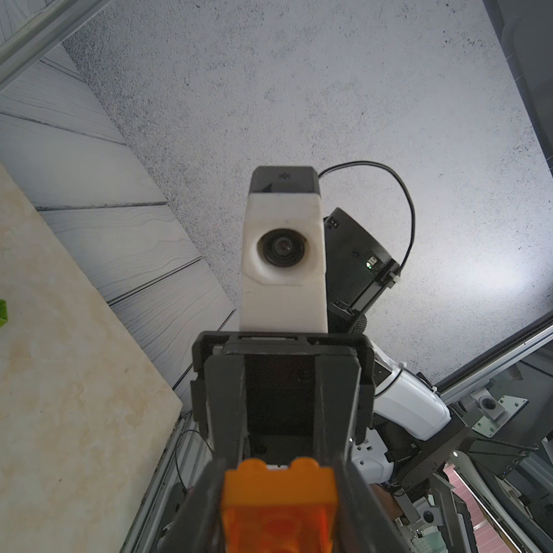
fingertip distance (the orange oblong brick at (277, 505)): 0.019 metres
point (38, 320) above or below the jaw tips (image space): above
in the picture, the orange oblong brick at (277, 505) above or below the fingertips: below
